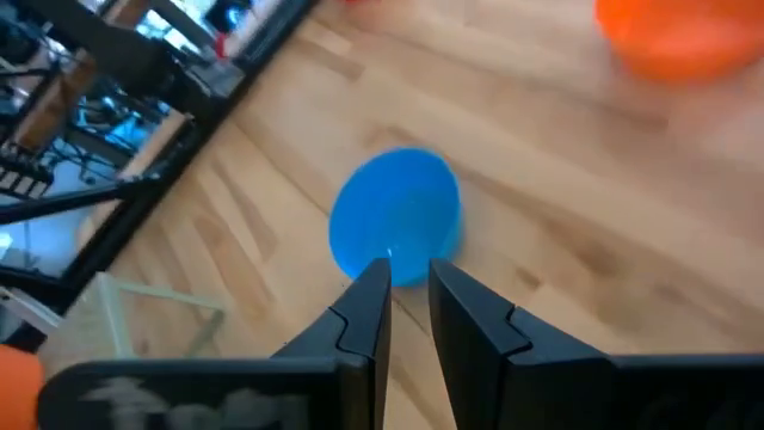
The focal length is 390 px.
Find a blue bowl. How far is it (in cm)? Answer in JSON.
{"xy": [396, 210], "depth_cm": 36.6}
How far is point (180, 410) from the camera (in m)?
0.034
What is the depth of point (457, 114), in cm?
37.8
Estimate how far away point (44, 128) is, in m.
1.294
